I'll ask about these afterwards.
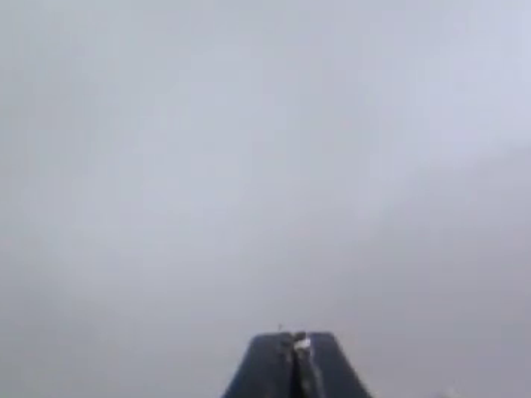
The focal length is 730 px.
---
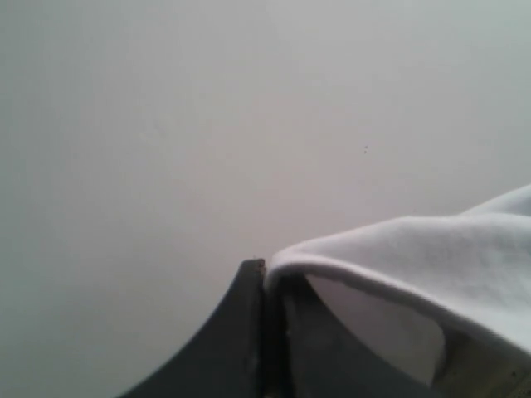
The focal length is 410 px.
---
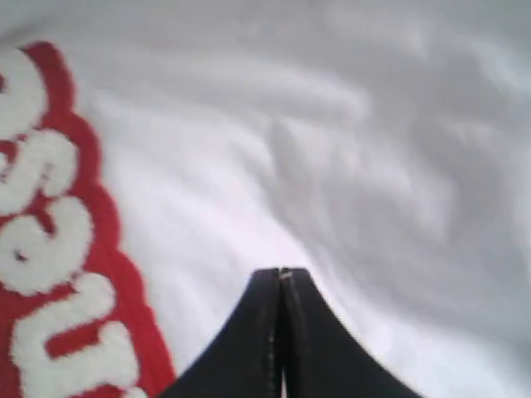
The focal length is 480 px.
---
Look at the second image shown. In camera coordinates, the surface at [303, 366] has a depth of 6.7 centimeters.
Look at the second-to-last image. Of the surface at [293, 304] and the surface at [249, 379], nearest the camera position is the surface at [249, 379].
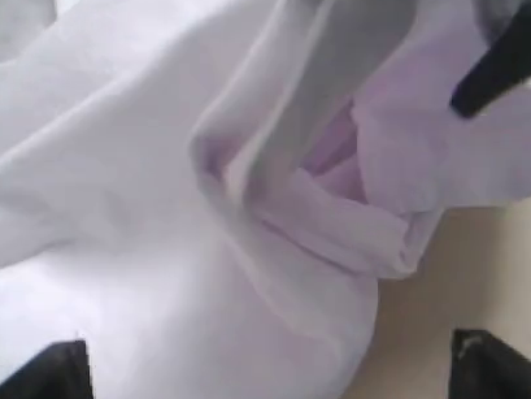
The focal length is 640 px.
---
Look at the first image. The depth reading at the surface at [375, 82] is 64.2 centimeters.
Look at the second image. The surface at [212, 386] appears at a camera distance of 6.1 centimeters.
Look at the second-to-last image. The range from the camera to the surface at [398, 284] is 24.7 centimeters.
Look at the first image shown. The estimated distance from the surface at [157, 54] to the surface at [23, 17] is 12.1 centimeters.
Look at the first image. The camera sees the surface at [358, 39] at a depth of 63.7 centimeters.
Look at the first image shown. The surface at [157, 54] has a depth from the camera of 64.9 centimeters.
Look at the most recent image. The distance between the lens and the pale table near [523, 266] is 24.8 centimeters.
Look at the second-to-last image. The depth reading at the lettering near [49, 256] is 23.6 centimeters.
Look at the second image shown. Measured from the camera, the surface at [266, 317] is 10.9 centimeters away.
